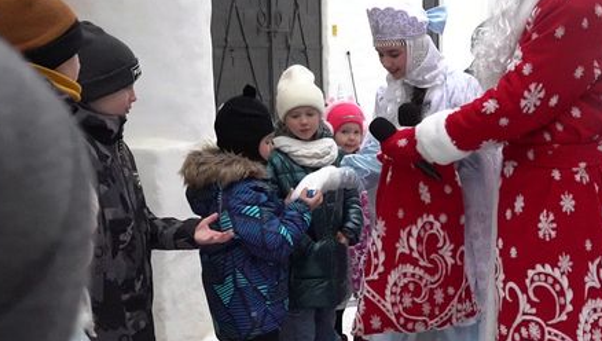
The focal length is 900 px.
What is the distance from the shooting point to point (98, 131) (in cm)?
251

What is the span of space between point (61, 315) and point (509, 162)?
2203 mm

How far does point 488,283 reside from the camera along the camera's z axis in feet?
9.28

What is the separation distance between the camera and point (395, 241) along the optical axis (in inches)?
123

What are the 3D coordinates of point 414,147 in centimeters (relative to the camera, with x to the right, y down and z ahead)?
(36, -7, 285)

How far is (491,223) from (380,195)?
41cm

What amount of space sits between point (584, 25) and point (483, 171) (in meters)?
0.81

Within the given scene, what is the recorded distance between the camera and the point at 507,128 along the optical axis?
255 centimetres

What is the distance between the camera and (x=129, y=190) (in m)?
2.62

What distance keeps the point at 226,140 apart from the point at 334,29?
185 inches

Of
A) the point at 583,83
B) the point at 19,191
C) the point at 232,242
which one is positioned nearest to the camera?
the point at 19,191

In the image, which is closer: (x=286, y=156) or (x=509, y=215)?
(x=509, y=215)

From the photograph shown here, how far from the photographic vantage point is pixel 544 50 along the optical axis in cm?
245

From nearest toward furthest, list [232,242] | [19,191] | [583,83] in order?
[19,191] → [583,83] → [232,242]

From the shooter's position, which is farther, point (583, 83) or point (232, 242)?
point (232, 242)

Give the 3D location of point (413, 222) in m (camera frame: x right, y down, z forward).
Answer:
(0.39, 0.18, 3.09)

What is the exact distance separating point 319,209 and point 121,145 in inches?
40.1

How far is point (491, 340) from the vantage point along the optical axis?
2.76 metres

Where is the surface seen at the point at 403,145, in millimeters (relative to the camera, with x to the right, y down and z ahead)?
(329, -82, 2868)

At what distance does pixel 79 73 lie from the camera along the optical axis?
252cm

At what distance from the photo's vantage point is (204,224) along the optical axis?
2728 millimetres

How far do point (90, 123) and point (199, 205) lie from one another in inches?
25.8

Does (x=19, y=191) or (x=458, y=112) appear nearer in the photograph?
(x=19, y=191)
